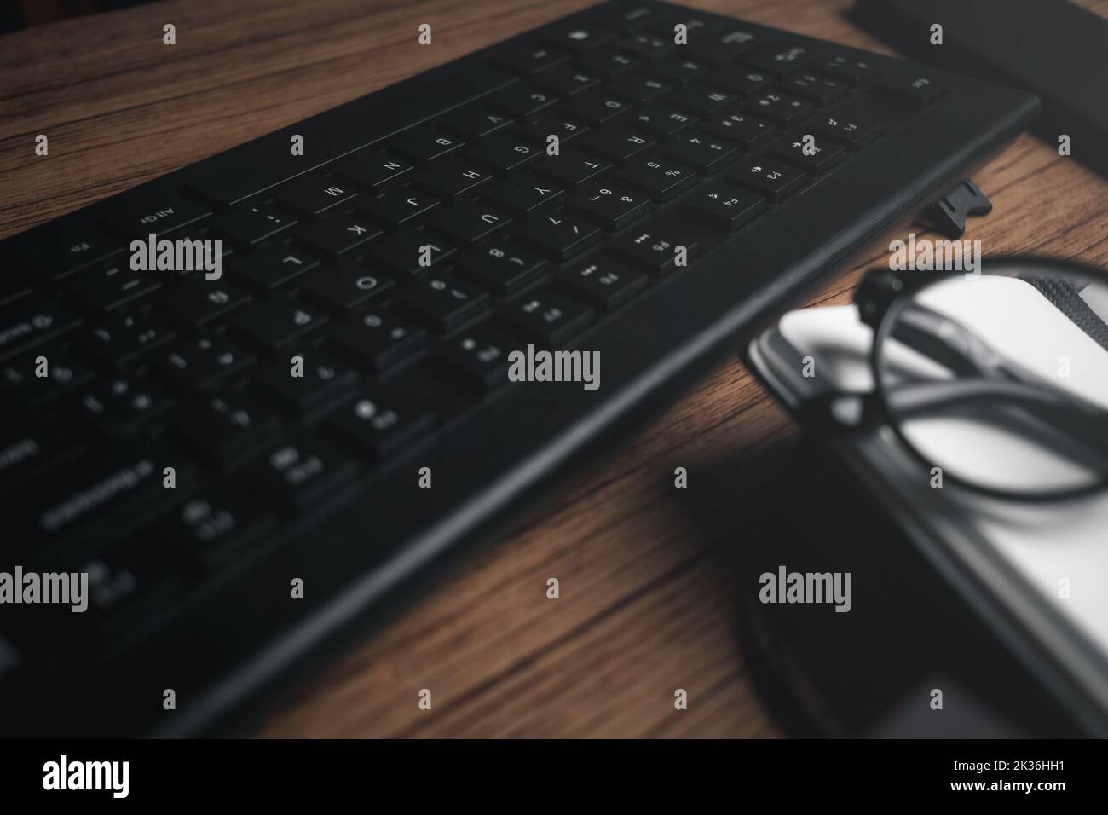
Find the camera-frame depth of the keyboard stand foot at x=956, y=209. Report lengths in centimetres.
Approx. 41.3 cm
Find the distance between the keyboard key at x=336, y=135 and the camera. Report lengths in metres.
Approx. 0.378 m
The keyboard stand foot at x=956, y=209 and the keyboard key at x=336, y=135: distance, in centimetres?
Approx. 18.9 cm
